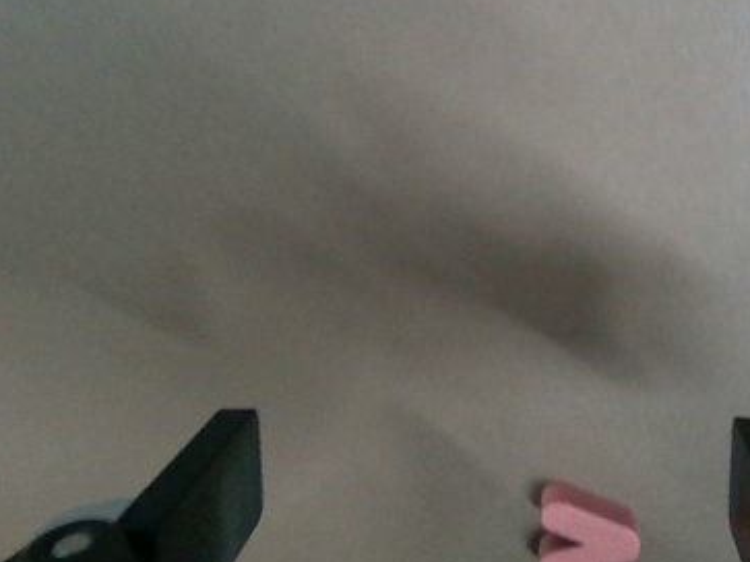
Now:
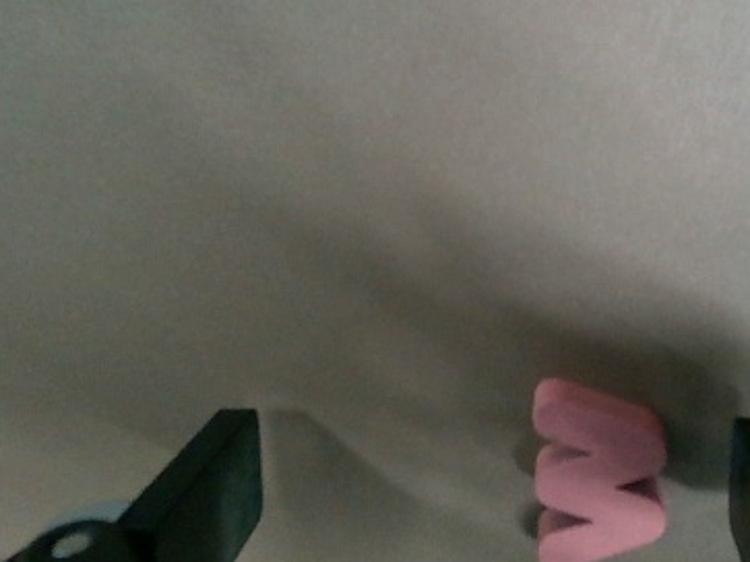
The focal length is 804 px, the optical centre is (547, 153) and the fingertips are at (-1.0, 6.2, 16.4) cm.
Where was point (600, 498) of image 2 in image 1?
out of view
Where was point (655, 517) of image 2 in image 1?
out of view
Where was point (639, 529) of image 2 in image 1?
out of view
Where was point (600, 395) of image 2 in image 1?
[591, 500]
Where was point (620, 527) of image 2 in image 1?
out of view
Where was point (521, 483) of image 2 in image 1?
[527, 561]
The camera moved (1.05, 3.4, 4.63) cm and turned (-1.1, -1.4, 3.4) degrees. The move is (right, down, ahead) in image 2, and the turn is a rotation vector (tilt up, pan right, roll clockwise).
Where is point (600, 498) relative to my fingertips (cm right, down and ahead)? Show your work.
Same point in image 1: out of view, so can't triangulate
Depth ≈ 14.5 cm
Right of the camera = (x − centre x) × depth / focal length = (600 − 547) × 14.5 / 804 = 1.0 cm
Down from the camera = (y − centre y) × depth / focal length = (498 − 153) × 14.5 / 804 = 6.2 cm
Offset = (right, down, depth) − fingertips = (1.0, 6.2, 14.5) − (-1.0, 6.2, 16.4) = (2.0, 0.0, -1.9) cm
Between the fingers? yes
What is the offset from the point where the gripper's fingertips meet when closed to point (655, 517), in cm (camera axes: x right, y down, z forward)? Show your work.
Same point in image 1: out of view, so can't triangulate
Depth ≈ 14.6 cm
Right of the camera = (x − centre x) × depth / focal length = (655 − 547) × 14.6 / 804 = 2.0 cm
Down from the camera = (y − centre y) × depth / focal length = (517 − 153) × 14.6 / 804 = 6.6 cm
Offset = (right, down, depth) − fingertips = (2.0, 6.6, 14.6) − (-1.0, 6.2, 16.4) = (3.0, 0.4, -1.8) cm
Between the fingers? maybe
